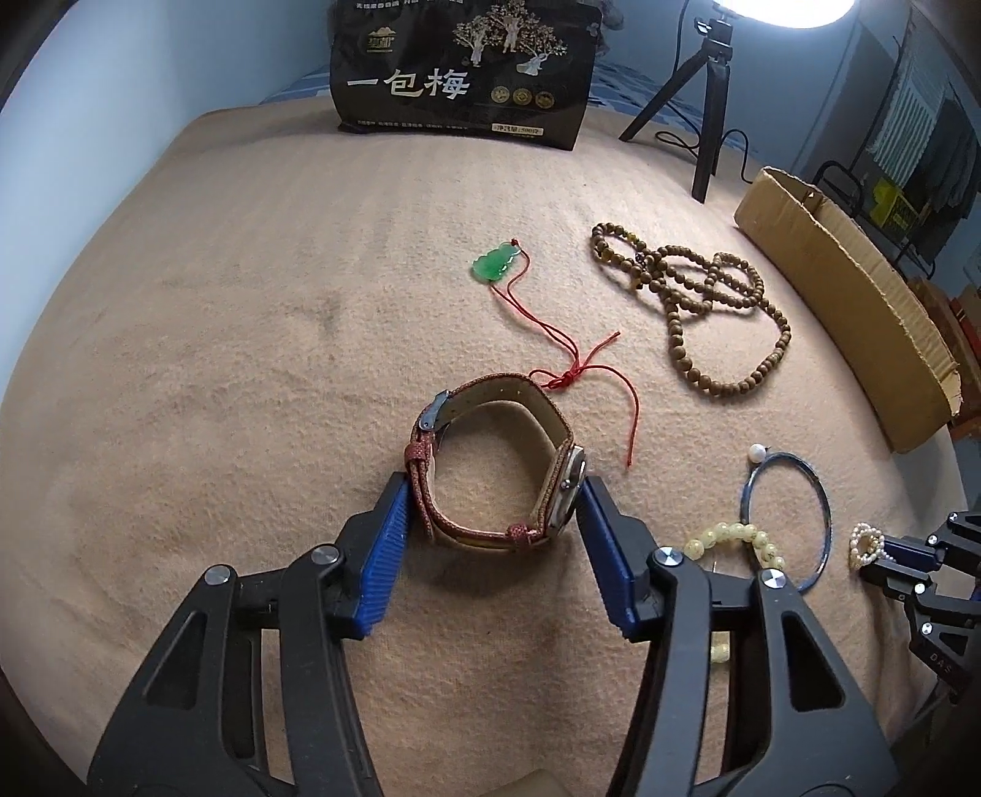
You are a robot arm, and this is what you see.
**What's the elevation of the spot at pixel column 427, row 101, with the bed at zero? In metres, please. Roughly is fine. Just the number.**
0.03

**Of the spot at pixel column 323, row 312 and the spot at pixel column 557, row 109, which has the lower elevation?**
spot at pixel column 323, row 312

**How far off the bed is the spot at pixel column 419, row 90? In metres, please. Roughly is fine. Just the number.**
0.04

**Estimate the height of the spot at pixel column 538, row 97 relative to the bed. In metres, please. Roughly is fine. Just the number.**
0.04

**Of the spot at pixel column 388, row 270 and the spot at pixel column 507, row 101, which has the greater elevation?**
spot at pixel column 507, row 101

